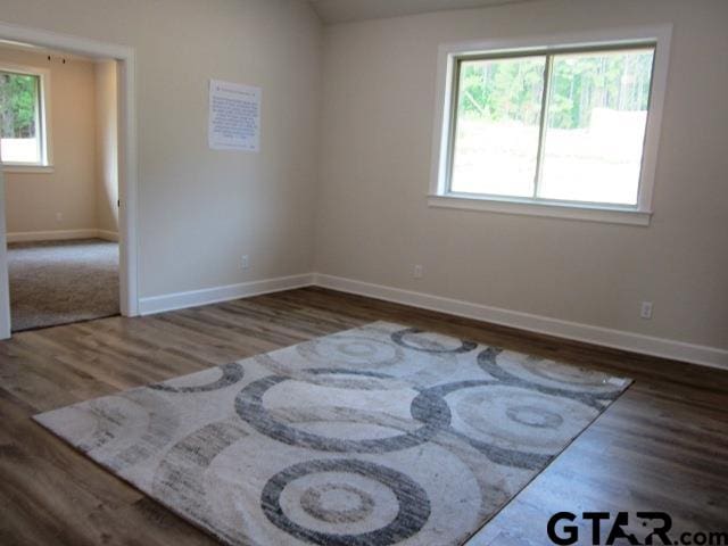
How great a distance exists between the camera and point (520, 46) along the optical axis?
486 centimetres

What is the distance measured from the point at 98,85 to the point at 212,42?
4.38m

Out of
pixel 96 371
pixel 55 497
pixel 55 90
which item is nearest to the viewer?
pixel 55 497

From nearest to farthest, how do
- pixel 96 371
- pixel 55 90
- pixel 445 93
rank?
1. pixel 96 371
2. pixel 445 93
3. pixel 55 90

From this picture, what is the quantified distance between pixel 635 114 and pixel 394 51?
7.29ft

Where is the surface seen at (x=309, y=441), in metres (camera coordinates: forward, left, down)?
(2.79, 0.25, 0.79)

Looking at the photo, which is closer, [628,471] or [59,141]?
[628,471]

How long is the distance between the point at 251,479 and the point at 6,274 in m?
2.68

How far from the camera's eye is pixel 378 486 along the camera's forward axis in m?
2.44

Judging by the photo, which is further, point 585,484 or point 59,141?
point 59,141

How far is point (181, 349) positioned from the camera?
4.03 m

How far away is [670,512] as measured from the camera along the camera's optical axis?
2.38m

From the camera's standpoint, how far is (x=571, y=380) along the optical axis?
12.6 feet

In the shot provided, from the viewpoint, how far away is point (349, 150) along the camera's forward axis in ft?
19.7

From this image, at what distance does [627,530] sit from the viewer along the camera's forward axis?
7.36ft

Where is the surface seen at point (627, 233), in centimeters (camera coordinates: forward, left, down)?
(455, -199, -30)

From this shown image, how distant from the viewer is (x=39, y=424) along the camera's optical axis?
282 centimetres

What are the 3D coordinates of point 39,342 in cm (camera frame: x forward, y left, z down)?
(403, 218, 47)

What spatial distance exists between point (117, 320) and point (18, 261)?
9.54ft

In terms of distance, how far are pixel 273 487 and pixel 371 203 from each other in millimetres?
3880

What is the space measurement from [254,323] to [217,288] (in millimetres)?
835

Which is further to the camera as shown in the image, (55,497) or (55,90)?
(55,90)

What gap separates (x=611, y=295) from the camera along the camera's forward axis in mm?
4664
